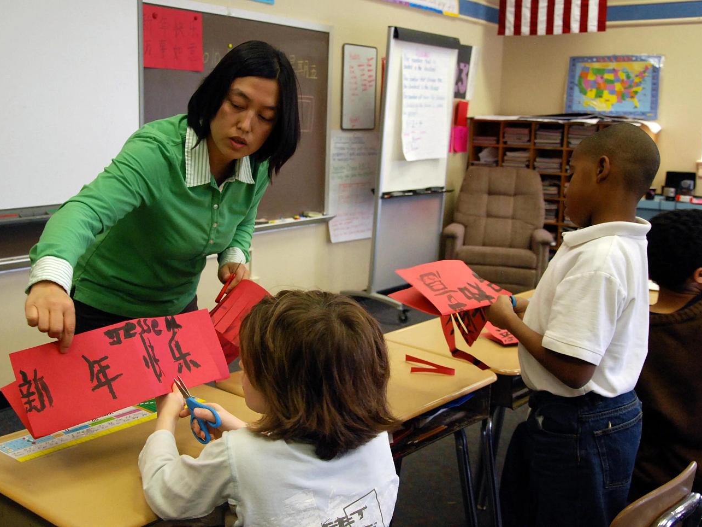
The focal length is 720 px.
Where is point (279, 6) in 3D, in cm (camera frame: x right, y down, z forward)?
(-39, -140, 393)

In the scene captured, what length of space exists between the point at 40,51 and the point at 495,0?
4038 millimetres

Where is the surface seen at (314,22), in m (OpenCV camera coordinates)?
(-0.21, -1.38, 4.11)

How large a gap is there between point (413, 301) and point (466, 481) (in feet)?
1.93

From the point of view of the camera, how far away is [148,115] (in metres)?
3.31

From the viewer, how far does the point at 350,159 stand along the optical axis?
4.58m

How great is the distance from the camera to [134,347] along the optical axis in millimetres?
1263

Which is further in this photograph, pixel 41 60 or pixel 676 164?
pixel 676 164

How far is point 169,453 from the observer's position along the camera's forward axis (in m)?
1.13

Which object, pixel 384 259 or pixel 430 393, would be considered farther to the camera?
pixel 384 259

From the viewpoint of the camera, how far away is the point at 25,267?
292 centimetres

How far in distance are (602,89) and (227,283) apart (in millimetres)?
4874

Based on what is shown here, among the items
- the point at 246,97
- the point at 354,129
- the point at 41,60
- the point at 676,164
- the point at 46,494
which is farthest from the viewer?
the point at 676,164

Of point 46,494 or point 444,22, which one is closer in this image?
point 46,494

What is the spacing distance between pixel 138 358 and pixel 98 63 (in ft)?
6.60

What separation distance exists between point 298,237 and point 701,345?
2.95 meters

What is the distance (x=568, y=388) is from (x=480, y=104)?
478cm

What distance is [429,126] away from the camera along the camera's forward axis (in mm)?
4738

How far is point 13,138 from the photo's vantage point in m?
2.66

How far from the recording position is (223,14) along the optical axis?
3558mm

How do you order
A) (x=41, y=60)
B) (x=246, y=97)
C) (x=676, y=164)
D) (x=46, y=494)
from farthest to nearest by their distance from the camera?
1. (x=676, y=164)
2. (x=41, y=60)
3. (x=246, y=97)
4. (x=46, y=494)

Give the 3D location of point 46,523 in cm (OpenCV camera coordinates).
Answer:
(-47, 40, 110)

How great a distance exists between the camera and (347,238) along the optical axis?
4723mm
